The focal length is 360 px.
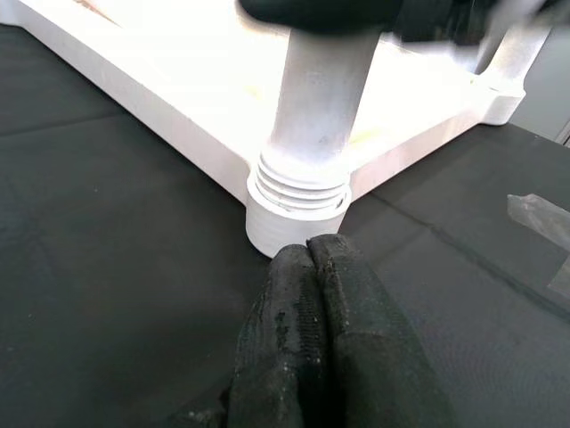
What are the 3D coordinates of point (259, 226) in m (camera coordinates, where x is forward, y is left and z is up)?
(0.152, 0.012, -0.006)

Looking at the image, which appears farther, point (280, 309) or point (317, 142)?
point (317, 142)

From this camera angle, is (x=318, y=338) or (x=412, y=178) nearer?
(x=318, y=338)

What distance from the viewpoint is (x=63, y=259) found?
0.151 metres

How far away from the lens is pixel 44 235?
6.25 inches

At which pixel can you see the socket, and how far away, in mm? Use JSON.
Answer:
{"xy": [298, 205], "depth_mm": 137}

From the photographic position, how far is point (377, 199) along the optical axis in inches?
9.05

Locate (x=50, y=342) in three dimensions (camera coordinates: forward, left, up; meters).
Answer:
(0.123, 0.081, -0.044)

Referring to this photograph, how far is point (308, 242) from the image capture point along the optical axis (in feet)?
0.311

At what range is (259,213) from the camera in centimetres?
14.6

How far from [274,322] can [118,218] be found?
138mm

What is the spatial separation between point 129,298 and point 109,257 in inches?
0.97

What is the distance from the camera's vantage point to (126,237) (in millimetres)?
166

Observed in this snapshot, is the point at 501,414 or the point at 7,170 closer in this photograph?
the point at 501,414

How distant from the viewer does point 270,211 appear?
0.141 metres

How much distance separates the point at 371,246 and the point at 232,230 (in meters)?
0.076

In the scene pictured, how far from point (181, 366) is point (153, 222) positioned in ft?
0.252

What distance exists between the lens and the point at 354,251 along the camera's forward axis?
82mm
